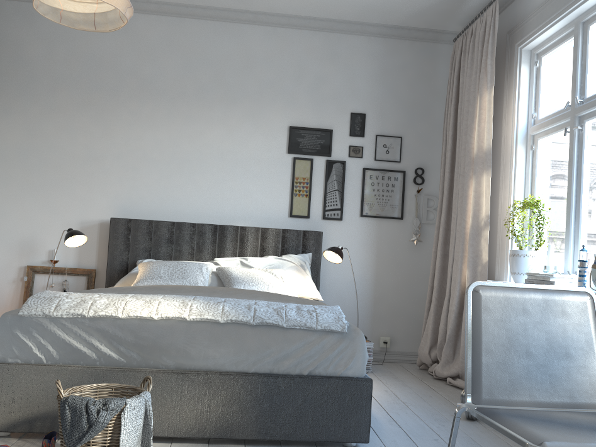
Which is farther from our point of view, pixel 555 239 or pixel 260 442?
pixel 555 239

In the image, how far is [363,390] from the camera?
8.01 ft

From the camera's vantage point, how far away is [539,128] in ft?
12.0

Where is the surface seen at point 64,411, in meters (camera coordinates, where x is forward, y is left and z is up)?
(1.87, 0.79, -0.63)

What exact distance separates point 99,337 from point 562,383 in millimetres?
1769

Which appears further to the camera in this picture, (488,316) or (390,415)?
(390,415)

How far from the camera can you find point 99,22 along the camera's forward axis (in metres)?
1.98

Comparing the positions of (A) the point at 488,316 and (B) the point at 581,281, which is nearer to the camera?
(A) the point at 488,316

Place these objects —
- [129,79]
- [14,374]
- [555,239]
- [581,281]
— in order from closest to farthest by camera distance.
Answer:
[14,374]
[581,281]
[555,239]
[129,79]

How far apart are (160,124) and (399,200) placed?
209 cm

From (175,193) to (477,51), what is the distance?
255cm

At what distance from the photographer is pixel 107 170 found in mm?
4538

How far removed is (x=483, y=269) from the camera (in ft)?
12.2

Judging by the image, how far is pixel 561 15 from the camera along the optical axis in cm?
334

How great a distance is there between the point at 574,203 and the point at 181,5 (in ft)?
10.9

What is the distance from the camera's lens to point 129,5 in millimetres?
1831

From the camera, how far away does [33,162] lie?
4.49 meters

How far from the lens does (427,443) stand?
2594 mm

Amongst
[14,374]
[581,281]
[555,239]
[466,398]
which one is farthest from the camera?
[555,239]

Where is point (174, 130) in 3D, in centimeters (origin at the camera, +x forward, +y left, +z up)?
(460, 102, 77)

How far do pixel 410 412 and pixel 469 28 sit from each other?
9.37ft

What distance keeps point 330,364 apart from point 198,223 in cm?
227

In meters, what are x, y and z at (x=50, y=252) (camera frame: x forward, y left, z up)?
(4.46, 1.98, -0.23)
